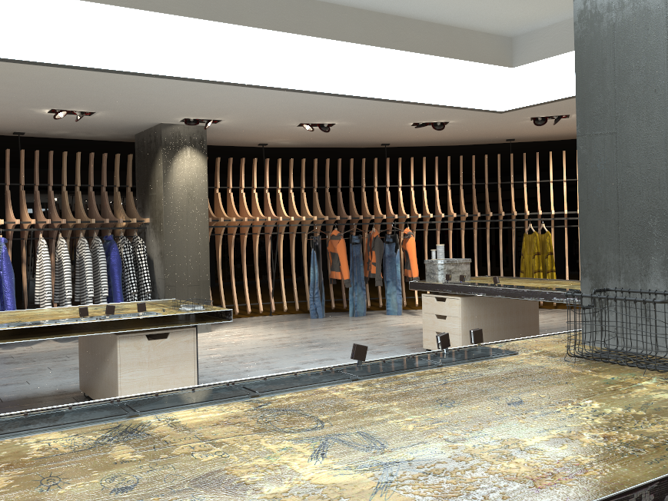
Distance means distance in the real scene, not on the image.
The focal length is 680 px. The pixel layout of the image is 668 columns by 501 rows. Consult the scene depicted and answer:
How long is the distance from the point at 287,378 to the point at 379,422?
631mm

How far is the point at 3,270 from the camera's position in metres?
8.05

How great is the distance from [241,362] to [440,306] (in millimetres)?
2095

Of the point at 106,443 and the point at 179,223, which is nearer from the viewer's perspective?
the point at 106,443

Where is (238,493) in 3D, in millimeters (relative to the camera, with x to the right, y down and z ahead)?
(-200, 510, 1439)

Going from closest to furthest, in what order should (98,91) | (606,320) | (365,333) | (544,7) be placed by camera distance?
(606,320)
(544,7)
(98,91)
(365,333)

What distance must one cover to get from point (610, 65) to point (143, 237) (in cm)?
756

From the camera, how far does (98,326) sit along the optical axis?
4.77 meters

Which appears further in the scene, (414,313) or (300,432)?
(414,313)

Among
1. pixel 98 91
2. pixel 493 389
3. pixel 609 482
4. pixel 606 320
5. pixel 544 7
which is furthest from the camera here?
pixel 98 91

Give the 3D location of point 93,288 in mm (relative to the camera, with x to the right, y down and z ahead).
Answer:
(-3019, 477, 8482)

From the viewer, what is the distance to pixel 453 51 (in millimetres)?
4931

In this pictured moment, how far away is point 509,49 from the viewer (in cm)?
525

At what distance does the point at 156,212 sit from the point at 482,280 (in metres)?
4.36

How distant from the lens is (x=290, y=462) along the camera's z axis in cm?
163

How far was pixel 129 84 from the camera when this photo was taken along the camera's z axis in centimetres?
649

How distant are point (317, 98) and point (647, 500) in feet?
21.2

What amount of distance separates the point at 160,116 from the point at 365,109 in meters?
2.52

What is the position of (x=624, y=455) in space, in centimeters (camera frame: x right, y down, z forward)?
(69, 48, 165)

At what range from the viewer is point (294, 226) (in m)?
10.8

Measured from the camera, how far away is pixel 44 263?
8259mm

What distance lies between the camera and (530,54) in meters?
5.14

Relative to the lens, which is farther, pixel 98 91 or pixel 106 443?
pixel 98 91
